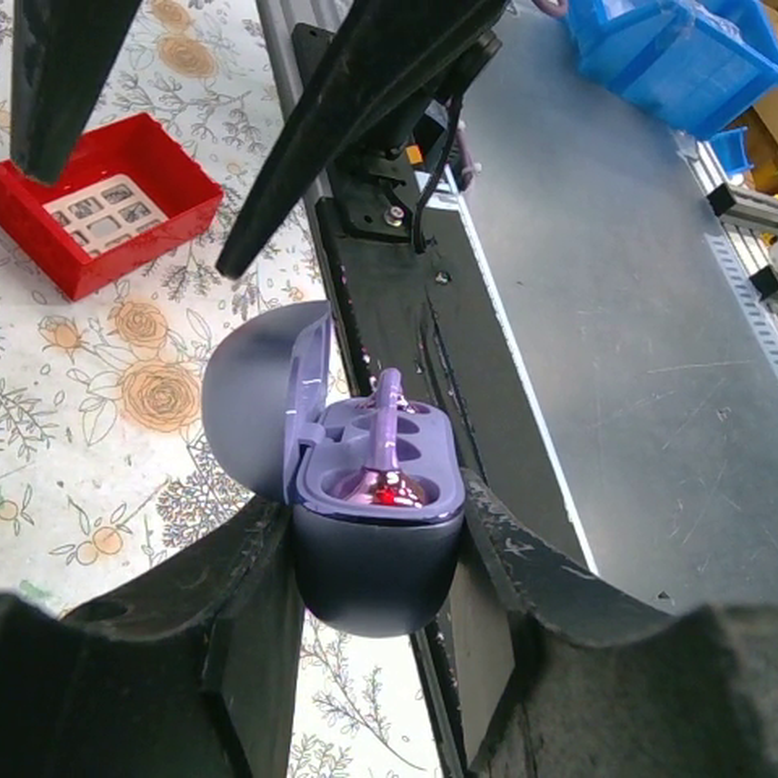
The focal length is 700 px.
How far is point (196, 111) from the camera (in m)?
0.450
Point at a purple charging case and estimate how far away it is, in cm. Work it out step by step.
Pixel: (290, 444)
Endpoints: (257, 317), (437, 610)
Size in the image = √((437 - 257)² + (610 - 317)²) = 344 px
Real size ≈ 5.6 cm
Distance from the camera = focal length · real size / size in the image = 700 · 5.6 / 344 = 11.4 cm
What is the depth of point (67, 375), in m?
0.327
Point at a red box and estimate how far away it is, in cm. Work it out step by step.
Pixel: (128, 149)
Endpoints: (16, 242), (186, 152)
Size in the image = √((186 - 16)² + (242 - 152)²) = 192 px
Real size ≈ 10.3 cm
Distance from the camera = focal length · real size / size in the image = 700 · 10.3 / 192 = 37.6 cm
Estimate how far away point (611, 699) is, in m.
0.049
